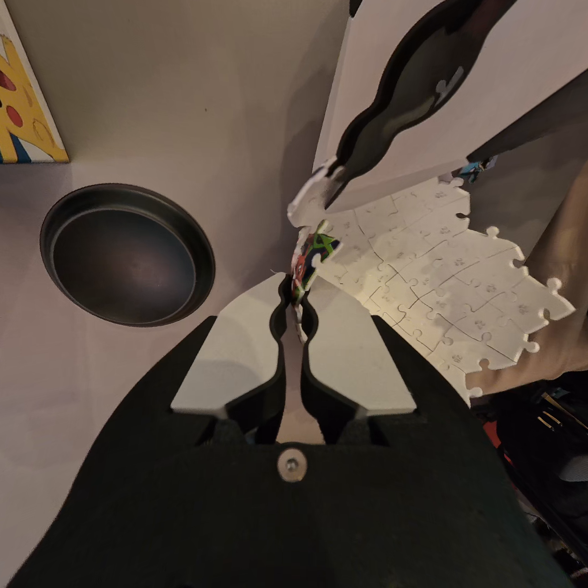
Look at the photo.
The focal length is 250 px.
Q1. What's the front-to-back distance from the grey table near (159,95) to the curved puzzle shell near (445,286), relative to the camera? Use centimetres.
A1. The gap is 3.6 centimeters.

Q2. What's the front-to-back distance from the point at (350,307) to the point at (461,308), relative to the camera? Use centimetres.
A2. The gap is 5.2 centimeters.

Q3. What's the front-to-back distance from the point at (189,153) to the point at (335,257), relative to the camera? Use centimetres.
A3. The gap is 3.2 centimeters.

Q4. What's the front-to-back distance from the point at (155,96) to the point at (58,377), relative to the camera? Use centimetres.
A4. The gap is 5.7 centimeters.

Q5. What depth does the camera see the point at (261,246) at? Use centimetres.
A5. Roughly 16.5 centimeters from the viewpoint.

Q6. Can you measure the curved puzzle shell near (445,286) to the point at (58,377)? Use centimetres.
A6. Somewhere around 27.3 centimeters.

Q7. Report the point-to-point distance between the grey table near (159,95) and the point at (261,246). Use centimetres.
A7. 9.0 centimeters or so.

